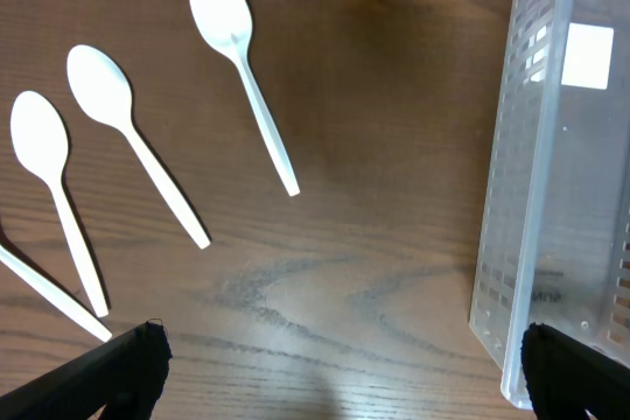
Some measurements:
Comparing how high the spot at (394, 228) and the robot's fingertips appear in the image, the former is higher.
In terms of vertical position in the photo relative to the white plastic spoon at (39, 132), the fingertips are further down.
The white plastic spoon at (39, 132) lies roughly 289 millimetres from the fingertips.
